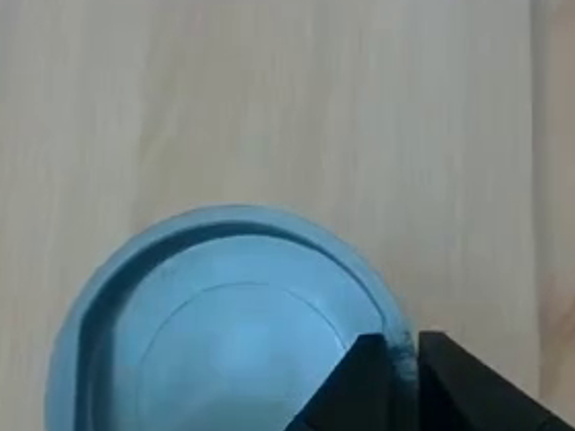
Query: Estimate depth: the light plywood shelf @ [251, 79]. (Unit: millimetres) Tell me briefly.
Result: In this image, the depth of the light plywood shelf @ [251, 79] is roughly 209 millimetres.
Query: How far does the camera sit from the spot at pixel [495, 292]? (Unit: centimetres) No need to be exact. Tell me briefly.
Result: From the lens, the spot at pixel [495, 292] is about 18 centimetres away.
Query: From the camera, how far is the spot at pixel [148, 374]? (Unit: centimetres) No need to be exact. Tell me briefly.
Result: Looking through the camera, the spot at pixel [148, 374] is about 11 centimetres away.
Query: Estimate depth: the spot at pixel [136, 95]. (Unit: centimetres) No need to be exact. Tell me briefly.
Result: The distance between the lens and the spot at pixel [136, 95] is 22 centimetres.
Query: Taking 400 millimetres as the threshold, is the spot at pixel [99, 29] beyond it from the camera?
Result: no
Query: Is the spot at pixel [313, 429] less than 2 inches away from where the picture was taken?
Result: no
